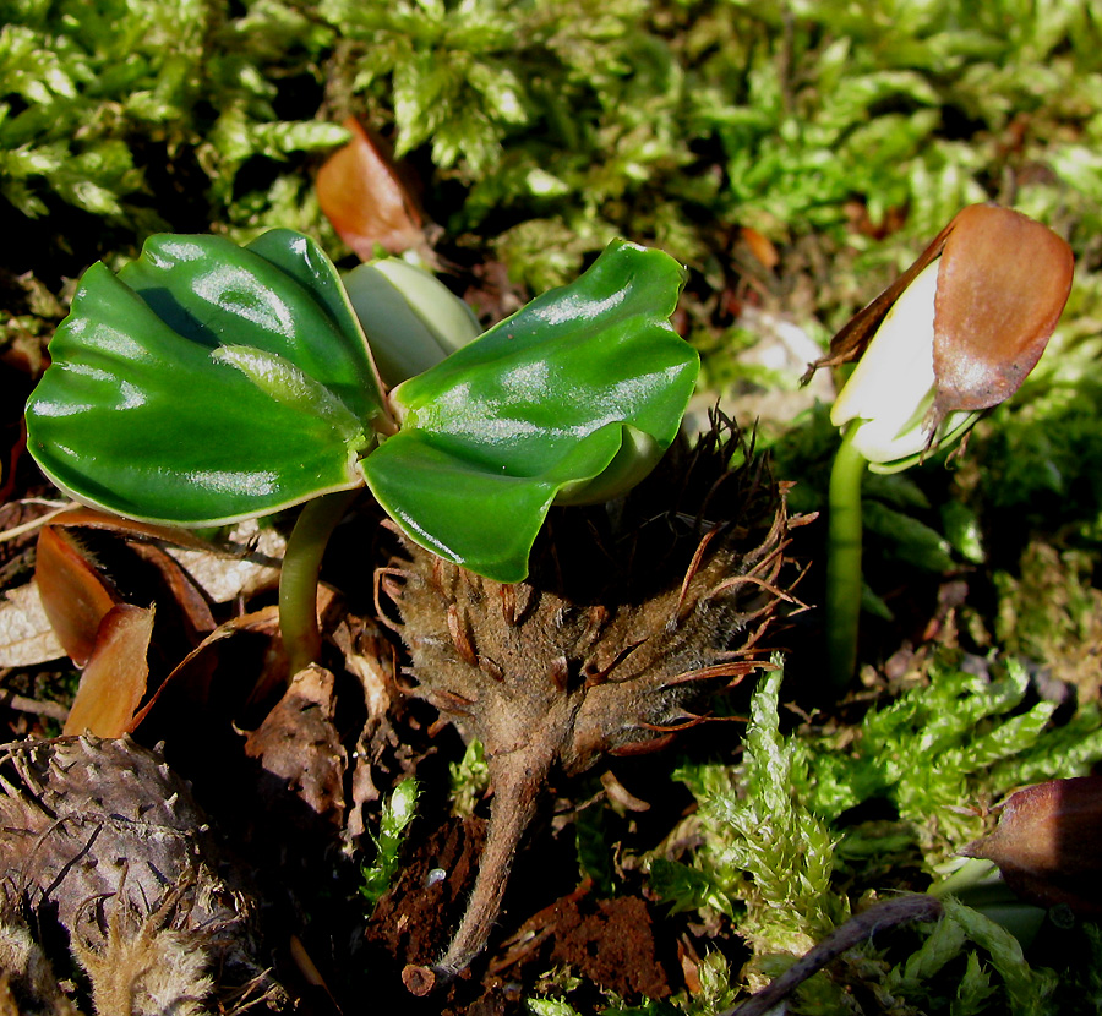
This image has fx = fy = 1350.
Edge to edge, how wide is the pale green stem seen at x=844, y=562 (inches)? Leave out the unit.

0.1

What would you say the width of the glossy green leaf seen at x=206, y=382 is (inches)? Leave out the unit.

0.9

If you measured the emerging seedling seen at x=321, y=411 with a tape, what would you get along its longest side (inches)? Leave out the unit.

1.7

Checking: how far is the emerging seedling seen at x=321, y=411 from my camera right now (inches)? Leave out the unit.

3.5

